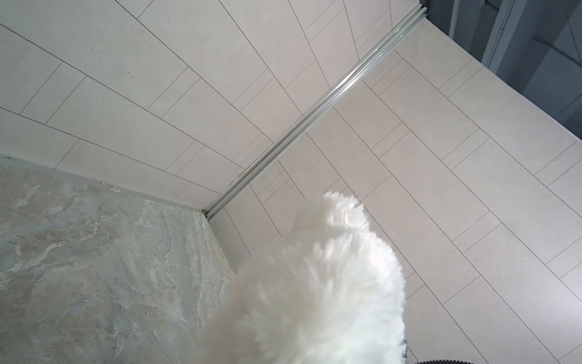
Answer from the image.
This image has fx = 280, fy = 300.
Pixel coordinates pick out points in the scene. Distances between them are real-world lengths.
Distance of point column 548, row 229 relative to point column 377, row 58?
64.3 cm
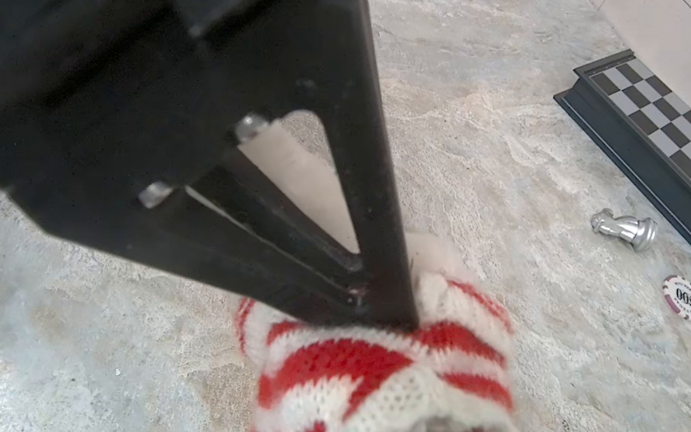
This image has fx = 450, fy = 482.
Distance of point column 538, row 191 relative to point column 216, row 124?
38.6 cm
